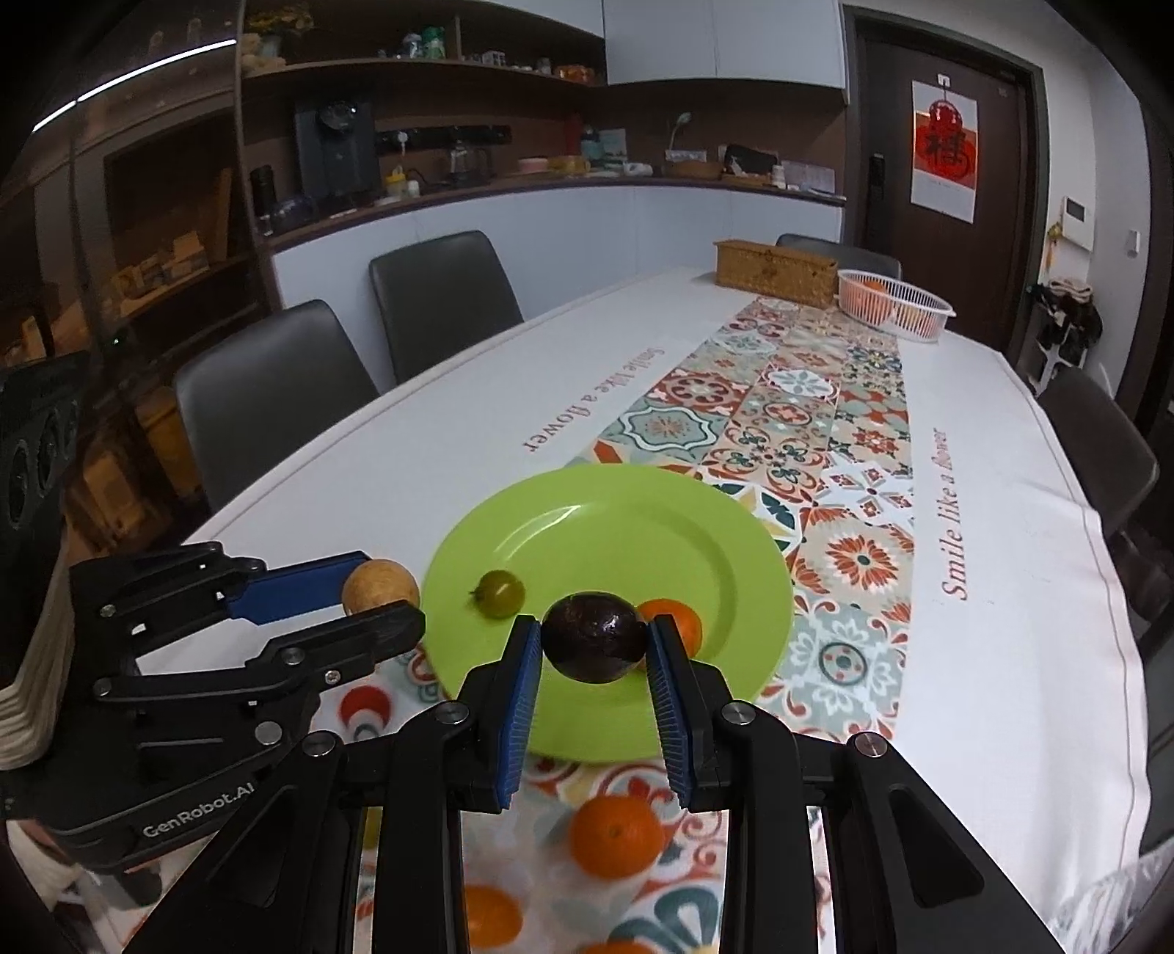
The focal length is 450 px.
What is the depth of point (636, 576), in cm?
28.0
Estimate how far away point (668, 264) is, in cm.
179.6
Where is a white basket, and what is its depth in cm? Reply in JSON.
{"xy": [894, 306], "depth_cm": 64.5}
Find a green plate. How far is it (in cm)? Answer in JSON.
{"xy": [629, 531], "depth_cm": 30.9}
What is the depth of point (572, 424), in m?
0.44
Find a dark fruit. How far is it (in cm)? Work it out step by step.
Location: (593, 634)
Endpoints: (593, 592), (593, 682)
Size in the image = 682 − 592 = 90 px
Actual size ≈ 2.4 cm
Distance from the camera = focal length × actual size / size in the image = 450 × 2.4 / 90 = 12.0 cm
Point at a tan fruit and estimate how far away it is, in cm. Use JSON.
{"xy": [373, 584], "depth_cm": 13.9}
